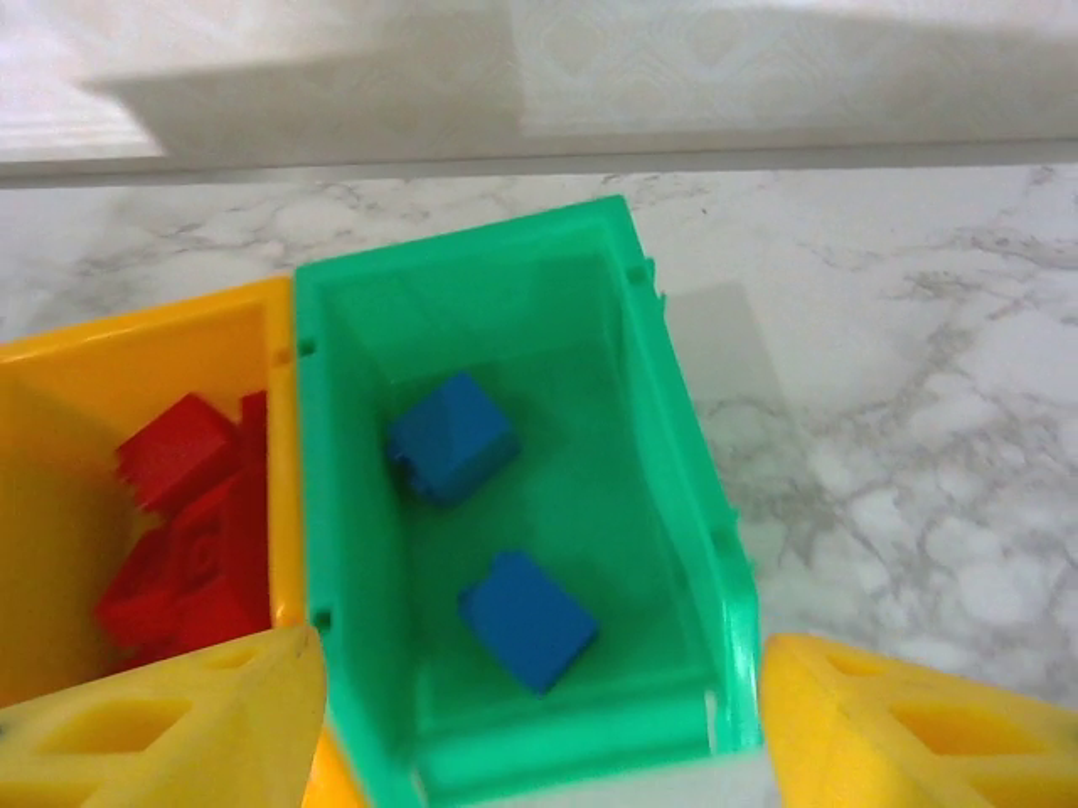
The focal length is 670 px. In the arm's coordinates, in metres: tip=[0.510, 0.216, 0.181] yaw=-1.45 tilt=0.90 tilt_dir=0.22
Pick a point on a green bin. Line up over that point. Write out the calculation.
Green bin: at (674, 438)
Spot straight below the gripper: (594, 703)
Gap right in the image ≈ 0.029 m
Gap up in the image ≈ 0.070 m
Image right, in the arm's axes = (cos(yaw), sin(yaw)) = (cos(-1.45), sin(-1.45)) = (0.121, -0.993)
Image up, in the arm's axes = (-sin(yaw), cos(yaw)) = (0.993, 0.121)
Move = gap right · image right + gap up · image up = 0.029 · (0.121, -0.993) + 0.070 · (0.993, 0.121) = (0.073, -0.020) m
Target = tip + move = (0.510, 0.216) + (0.073, -0.020) = (0.583, 0.196) m
Distance to move = √(0.073² + (-0.020)²) = 0.076 m
Lined up before moving (within 0.02 m)? 0.076 ≥ 0.02, so no
